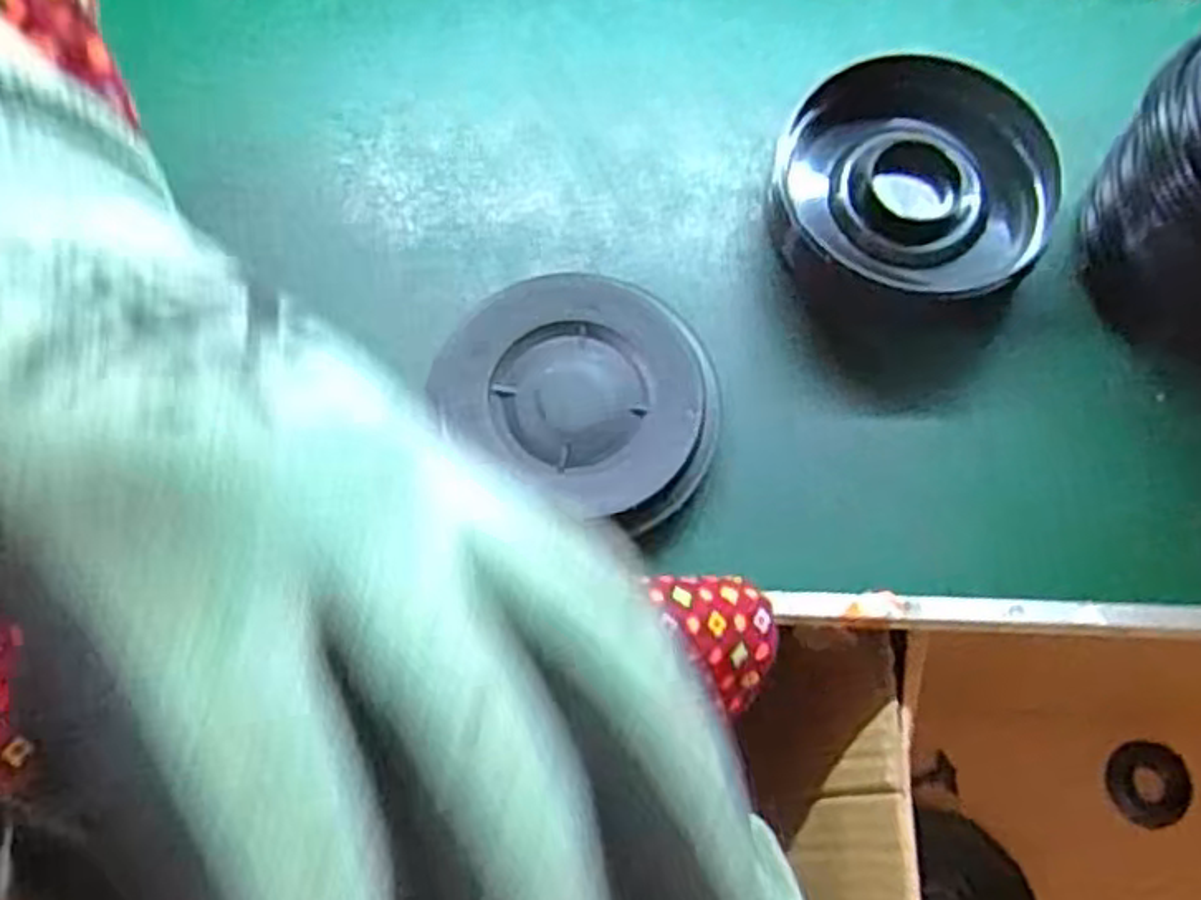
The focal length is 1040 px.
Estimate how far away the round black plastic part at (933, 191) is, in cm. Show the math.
Edge pixels: (770, 177), (1061, 177)
Real span ≈ 13.2 cm
Apparent span = 1061 − 770 = 291 px
Distance from the camera = focal length × real span / apparent span = 1040 × 13.2 / 291 = 47.2 cm
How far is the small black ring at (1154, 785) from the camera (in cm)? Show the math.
Edge pixels: (1104, 784), (1193, 784)
Real span ≈ 6.7 cm
Apparent span = 1193 − 1104 = 89 px
Distance from the camera = focal length × real span / apparent span = 1040 × 6.7 / 89 = 78.3 cm
